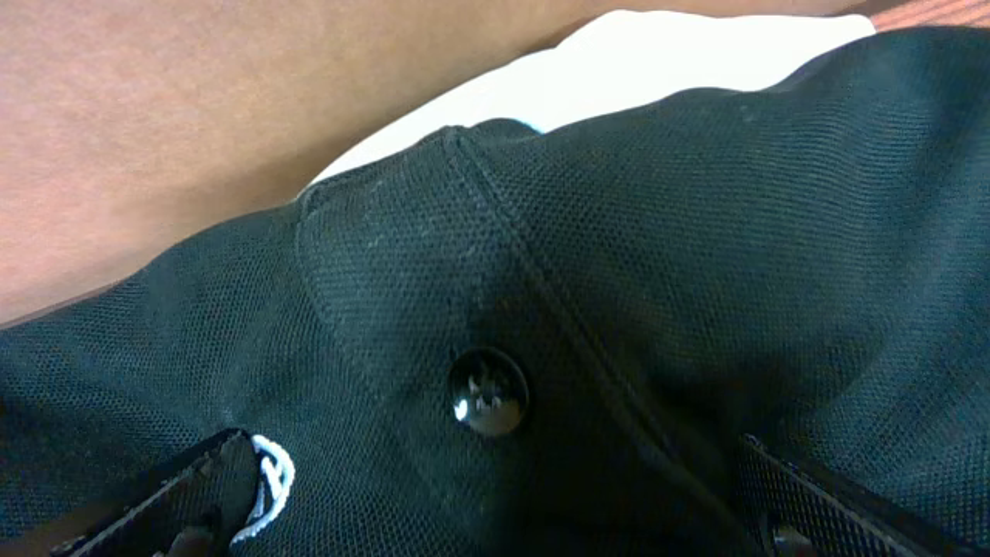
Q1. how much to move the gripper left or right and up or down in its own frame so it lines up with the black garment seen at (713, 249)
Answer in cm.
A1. 4.0 cm right; 3.8 cm up

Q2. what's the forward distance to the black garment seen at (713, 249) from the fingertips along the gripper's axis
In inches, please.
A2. 0.5 in

